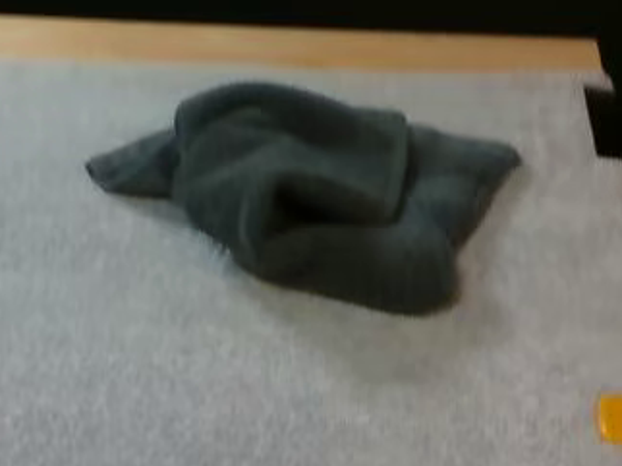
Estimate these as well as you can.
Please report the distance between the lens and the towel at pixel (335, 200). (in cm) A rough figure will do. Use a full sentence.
The towel at pixel (335, 200) sits 60 cm from the camera.
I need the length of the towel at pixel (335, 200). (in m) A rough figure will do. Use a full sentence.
In the real world, the longest dimension of the towel at pixel (335, 200) is about 0.21 m.
